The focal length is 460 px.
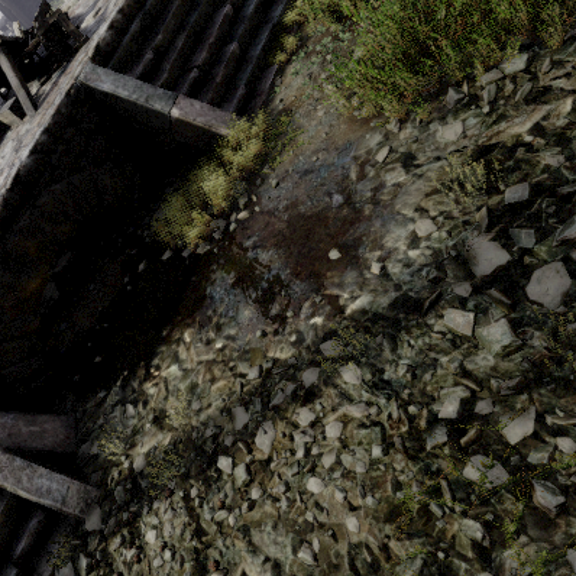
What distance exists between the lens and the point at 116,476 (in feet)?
13.1

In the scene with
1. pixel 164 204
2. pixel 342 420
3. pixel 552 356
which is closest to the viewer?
pixel 552 356

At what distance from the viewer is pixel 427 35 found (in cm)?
407

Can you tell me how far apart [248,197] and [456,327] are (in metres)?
2.74

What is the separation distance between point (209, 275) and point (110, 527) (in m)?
2.46

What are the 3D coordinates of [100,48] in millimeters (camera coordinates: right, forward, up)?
(-2361, 5630, 2998)

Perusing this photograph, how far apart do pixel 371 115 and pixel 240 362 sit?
2622 mm

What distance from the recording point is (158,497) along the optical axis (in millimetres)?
3587

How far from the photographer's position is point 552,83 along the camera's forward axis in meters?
3.55

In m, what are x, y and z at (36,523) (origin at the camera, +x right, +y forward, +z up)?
(-2.29, 3.97, -2.15)

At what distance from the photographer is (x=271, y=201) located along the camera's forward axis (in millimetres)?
4736

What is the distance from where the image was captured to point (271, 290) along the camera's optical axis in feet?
13.5

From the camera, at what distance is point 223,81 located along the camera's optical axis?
586 cm

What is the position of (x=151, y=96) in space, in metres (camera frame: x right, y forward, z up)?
(-1.66, 5.47, 2.31)

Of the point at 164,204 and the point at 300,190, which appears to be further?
the point at 164,204

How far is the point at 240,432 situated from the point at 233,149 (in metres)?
3.28

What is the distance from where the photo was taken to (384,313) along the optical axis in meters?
3.35

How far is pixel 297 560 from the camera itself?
2.81 m

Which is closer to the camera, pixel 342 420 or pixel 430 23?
pixel 342 420

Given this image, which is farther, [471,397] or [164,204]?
[164,204]

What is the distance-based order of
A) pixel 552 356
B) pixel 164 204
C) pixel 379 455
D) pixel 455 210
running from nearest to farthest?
pixel 552 356
pixel 379 455
pixel 455 210
pixel 164 204

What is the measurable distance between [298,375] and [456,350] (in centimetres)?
112

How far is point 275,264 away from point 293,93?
245 cm
